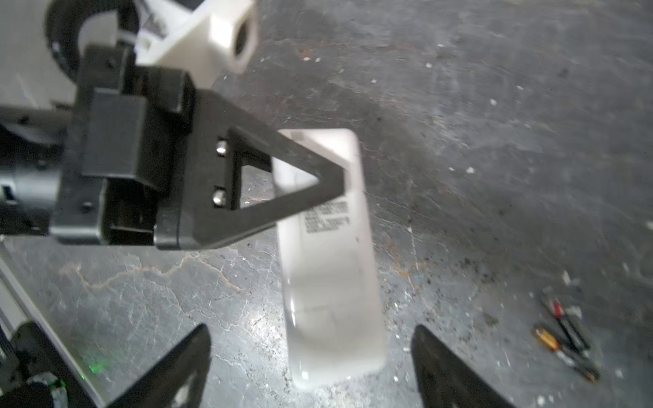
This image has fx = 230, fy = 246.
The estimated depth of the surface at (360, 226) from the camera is 0.127 meters.
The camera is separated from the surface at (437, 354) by 0.076 meters.
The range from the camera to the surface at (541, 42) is 0.226 meters.
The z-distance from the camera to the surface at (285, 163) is 0.124 meters.
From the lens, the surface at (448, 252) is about 0.213 meters away.
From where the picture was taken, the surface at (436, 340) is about 0.081 meters away.
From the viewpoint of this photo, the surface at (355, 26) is 0.271 meters away.
